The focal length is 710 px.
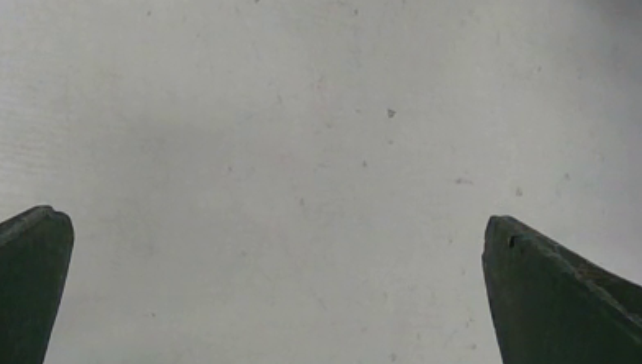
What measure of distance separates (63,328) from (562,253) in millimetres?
189

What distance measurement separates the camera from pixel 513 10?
40.7 centimetres

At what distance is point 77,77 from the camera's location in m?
0.261

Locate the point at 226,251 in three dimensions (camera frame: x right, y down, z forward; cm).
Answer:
(-3.8, 2.8, 28.8)

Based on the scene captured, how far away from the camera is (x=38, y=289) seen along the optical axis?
5.22 inches

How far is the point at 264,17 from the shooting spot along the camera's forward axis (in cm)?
31.2

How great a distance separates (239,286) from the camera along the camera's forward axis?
28.9 centimetres

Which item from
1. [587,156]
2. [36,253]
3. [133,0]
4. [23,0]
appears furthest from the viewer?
[587,156]

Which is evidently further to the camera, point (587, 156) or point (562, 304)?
point (587, 156)

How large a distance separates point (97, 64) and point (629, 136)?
1.109 ft

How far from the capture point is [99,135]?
0.865 ft

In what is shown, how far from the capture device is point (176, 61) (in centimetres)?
28.5

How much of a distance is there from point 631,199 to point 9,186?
0.363 m

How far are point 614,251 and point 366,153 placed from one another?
0.189 meters

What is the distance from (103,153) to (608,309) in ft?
0.686

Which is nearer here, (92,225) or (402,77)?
(92,225)

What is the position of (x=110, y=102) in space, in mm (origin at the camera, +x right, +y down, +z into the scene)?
(-81, -31, 268)

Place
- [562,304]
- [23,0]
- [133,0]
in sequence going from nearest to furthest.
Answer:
[562,304] → [23,0] → [133,0]

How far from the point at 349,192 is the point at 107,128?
114 millimetres

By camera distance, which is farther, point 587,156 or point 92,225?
point 587,156

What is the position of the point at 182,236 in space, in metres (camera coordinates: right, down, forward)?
(-0.054, 0.021, 0.277)

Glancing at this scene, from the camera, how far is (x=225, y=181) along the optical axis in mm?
291

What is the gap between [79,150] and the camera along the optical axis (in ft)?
0.849
